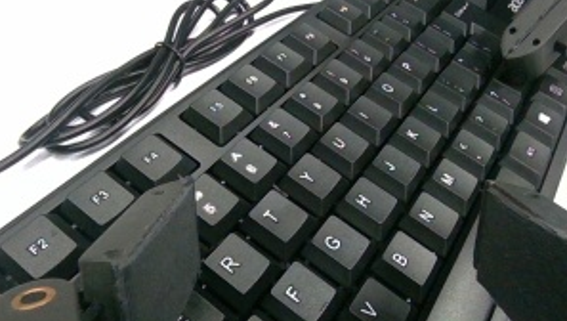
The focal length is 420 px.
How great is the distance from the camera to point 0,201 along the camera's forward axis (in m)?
0.14

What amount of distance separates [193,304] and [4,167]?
0.08 metres

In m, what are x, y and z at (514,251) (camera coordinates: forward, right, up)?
(0.079, 0.046, -0.018)

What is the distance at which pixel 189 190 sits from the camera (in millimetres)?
87

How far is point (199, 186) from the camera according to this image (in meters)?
0.12

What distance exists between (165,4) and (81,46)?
49 mm

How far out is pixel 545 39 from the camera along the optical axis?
16.6 cm

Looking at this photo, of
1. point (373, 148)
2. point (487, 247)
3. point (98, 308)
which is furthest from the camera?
point (373, 148)

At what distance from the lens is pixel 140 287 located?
0.07 m

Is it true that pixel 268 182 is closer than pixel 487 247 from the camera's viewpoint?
No

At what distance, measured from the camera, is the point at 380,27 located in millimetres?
189

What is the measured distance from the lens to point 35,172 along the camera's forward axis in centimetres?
14.4

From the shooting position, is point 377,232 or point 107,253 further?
point 377,232

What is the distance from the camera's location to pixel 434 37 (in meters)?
0.19

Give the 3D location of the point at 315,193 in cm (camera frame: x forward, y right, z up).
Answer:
(12.9, 1.0, -1.1)

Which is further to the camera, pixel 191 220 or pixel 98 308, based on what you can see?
pixel 191 220

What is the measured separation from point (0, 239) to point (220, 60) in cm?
11.6

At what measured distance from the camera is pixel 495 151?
157 mm

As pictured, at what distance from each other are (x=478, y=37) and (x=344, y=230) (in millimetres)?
135

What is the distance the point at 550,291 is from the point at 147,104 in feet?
0.47

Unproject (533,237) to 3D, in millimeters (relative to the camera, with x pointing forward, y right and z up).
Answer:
(74, 46, -14)

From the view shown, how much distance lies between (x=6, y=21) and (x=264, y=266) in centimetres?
16.7

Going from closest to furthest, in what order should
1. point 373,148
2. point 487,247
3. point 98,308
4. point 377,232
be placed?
point 98,308 < point 487,247 < point 377,232 < point 373,148
